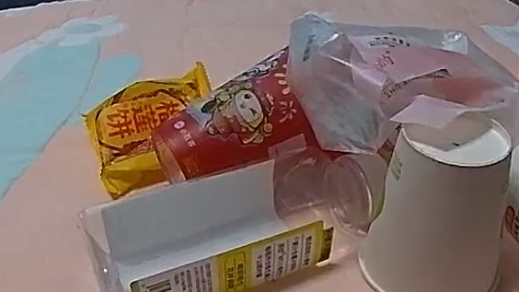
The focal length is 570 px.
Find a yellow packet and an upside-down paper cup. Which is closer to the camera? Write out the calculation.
Yellow packet: at (132, 126), depth: about 35.6 cm
Upside-down paper cup: at (438, 218), depth: about 24.4 cm
Depths: 24.4 < 35.6
Closer to the camera: upside-down paper cup
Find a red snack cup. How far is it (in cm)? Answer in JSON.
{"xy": [232, 126], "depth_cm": 30.3}
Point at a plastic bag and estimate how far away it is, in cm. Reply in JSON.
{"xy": [384, 84], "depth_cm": 25.3}
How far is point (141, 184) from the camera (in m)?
0.35
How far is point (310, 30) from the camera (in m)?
0.28
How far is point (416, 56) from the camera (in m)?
0.28
